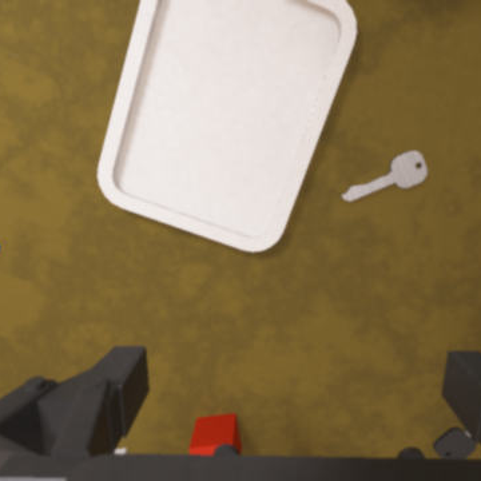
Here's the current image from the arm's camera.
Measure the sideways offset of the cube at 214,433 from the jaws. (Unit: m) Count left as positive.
0.044
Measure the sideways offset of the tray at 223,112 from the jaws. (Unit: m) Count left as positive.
0.035
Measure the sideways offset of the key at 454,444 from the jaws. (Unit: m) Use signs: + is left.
-0.124
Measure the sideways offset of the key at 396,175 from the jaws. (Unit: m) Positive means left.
-0.067
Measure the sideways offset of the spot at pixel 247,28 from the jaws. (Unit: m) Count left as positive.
0.021
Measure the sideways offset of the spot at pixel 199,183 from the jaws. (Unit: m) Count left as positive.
0.050
